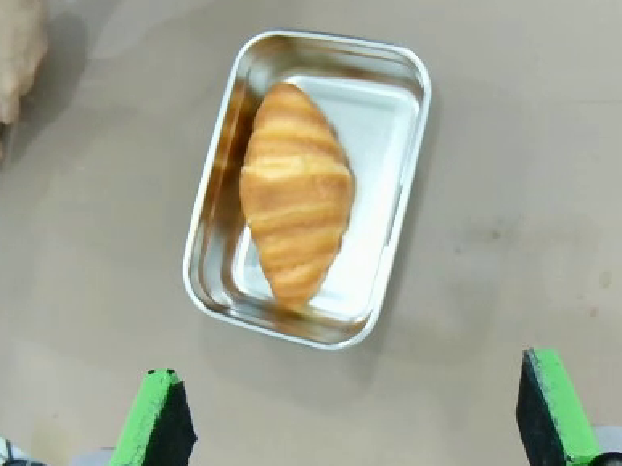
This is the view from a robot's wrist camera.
The distance from the camera to the spot at column 20, row 307 is 468 mm.
The picture puts the spot at column 195, row 386 at a depth of 415 mm.
Looking through the camera, the spot at column 317, row 71 is about 386 mm away.
Relative to the camera, the spot at column 39, row 460 sits at a depth of 457 mm.
The spot at column 465, row 344 lies at roughly 364 mm from the camera.
